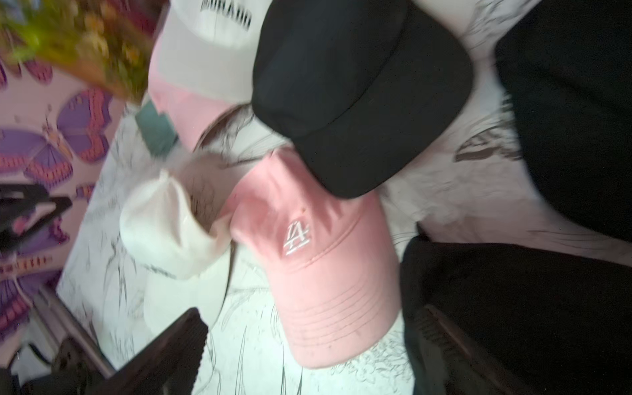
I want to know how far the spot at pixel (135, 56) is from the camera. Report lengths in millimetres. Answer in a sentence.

The spot at pixel (135, 56) has a depth from the camera of 437 mm.

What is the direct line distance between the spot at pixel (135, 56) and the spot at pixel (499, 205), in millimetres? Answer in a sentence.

The actual distance between the spot at pixel (135, 56) and the spot at pixel (499, 205) is close to 635 mm.

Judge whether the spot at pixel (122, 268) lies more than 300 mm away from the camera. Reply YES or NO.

YES

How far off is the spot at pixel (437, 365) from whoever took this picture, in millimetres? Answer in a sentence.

Looking through the camera, the spot at pixel (437, 365) is about 85 mm away.

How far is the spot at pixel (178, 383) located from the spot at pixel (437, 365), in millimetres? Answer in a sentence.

The spot at pixel (178, 383) and the spot at pixel (437, 365) are 94 mm apart.

